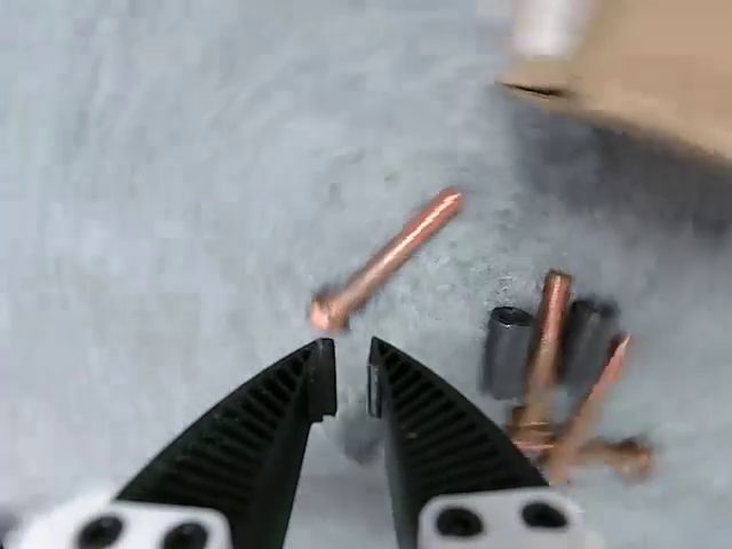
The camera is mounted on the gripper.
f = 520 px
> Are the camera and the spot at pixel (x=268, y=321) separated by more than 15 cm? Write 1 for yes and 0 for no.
1
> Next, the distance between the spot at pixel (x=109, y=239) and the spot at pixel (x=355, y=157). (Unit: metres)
Around 0.094 m
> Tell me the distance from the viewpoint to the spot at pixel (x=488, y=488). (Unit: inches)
Around 3.2 in
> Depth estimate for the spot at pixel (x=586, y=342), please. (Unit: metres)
Around 0.199 m
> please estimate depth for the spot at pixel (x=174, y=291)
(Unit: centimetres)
Around 20.1 cm
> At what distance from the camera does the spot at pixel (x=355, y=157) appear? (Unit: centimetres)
Around 17.7 cm
